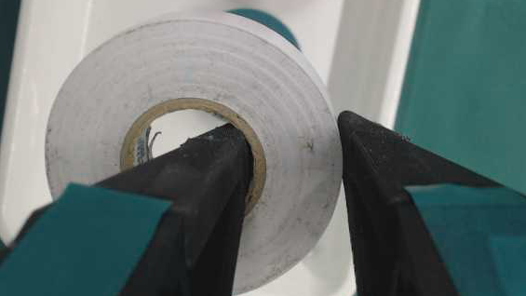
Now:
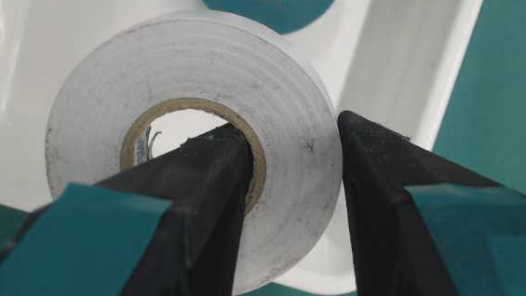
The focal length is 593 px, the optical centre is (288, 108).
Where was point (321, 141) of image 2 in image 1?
moved
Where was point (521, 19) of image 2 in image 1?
[441, 91]
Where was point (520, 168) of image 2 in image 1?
hidden
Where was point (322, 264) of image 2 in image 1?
[306, 293]
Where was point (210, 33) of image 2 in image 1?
moved
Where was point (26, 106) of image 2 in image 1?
hidden
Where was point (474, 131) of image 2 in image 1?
hidden
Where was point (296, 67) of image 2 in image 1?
moved
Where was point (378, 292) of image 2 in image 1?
on the gripper
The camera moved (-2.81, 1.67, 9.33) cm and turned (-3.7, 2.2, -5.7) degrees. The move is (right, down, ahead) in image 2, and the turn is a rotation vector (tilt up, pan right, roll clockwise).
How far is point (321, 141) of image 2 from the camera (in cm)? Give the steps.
Same point in image 1: it moved, so can't triangulate
Depth by eye: about 13.9 cm
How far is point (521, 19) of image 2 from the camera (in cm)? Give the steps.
Same point in image 1: (441, 91)
Lens distortion: small
Corrected for the turn = (441, 91) rotated by (3.7, -2.2, 5.7) degrees = (420, 67)
Parallax in x = 420 - 521 = -101 px
Pixels from centre = 420 - 288 = 132 px
Depth = (focal length * move right - pixels from centre * move ahead) / parallax = (593 * (-2.81) - 132 * 9.33) / (-101) = (-1666.33 - 1231.56) / (-101) = -2897.89 / (-101) = 28.7 cm
